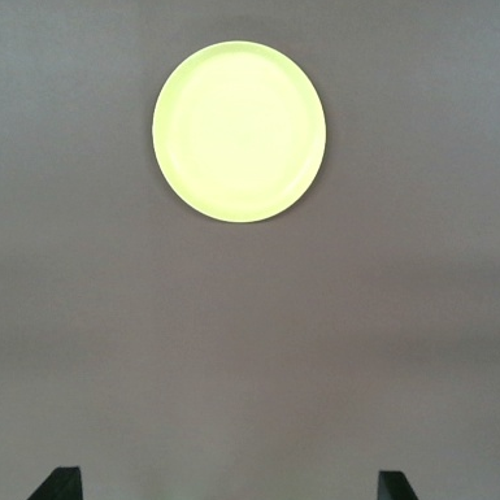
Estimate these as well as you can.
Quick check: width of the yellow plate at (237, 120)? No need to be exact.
Probably around 18 centimeters.
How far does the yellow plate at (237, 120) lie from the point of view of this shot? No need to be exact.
Close to 54 centimeters.
